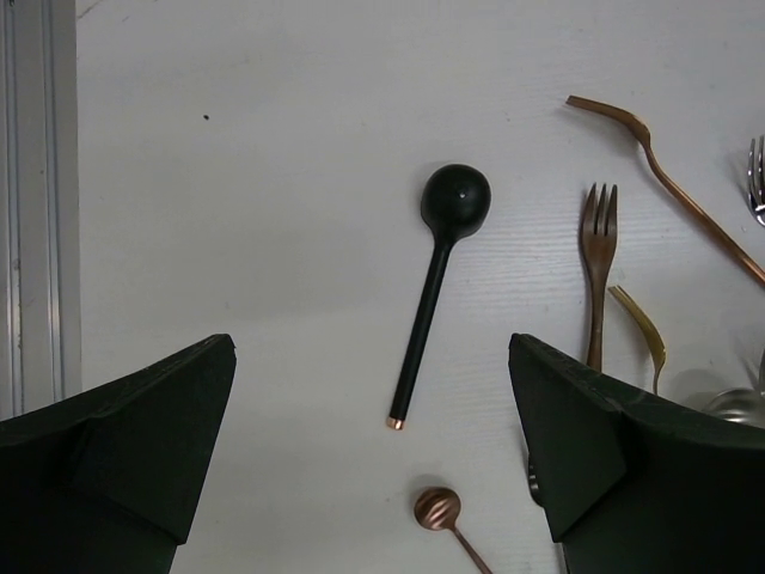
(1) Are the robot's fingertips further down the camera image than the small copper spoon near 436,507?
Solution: no
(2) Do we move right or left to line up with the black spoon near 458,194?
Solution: right
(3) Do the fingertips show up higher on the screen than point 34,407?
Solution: yes
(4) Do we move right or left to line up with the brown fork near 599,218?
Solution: right
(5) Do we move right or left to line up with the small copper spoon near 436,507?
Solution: right
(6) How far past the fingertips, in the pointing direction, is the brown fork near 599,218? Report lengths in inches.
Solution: 6.0
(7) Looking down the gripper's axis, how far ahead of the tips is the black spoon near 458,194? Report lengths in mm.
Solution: 151
